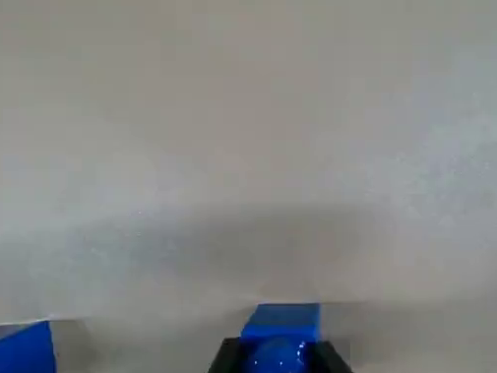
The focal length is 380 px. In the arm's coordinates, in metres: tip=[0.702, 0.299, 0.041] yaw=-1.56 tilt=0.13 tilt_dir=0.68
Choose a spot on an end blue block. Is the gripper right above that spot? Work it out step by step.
End blue block: pixel (21, 358)
Going straight down, the gripper lands at: (282, 353)
Gap right in the picture ≈ -0.126 m
Gap up in the picture ≈ -0.011 m
Picture right, in the arm's axes = (cos(yaw), sin(yaw)) = (cos(-1.56), sin(-1.56)) = (0.011, -1.000)
Picture up, in the arm's axes = (-sin(yaw), cos(yaw)) = (1.000, 0.011)
Move = gap right × picture right + gap up × picture up = -0.126 × (0.011, -1.000) + (-0.011) × (1.000, 0.011) = (-0.012, 0.126) m
Goal = tip + move = (0.702, 0.299) + (-0.012, 0.126) = (0.690, 0.425) m
Length of the move = √((-0.012)² + 0.126²) = 0.127 m
Lined up (within 0.02 m)? 0.127 ≥ 0.02, so no
